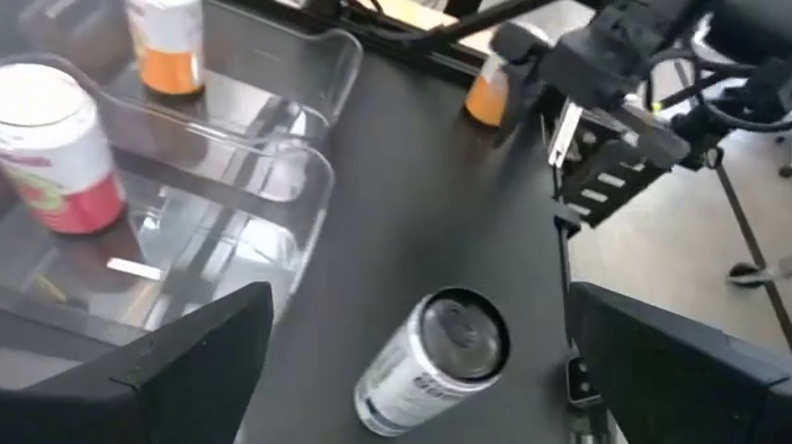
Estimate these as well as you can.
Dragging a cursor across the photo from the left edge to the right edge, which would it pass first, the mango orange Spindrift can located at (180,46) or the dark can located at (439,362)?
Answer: the mango orange Spindrift can
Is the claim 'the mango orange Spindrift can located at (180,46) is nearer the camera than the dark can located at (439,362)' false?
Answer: yes
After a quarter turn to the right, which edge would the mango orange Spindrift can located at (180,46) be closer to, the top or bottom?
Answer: top
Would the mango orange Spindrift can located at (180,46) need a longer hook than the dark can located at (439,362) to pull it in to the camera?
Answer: yes
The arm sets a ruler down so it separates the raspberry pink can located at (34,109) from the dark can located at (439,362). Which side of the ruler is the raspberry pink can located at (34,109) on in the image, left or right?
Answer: left
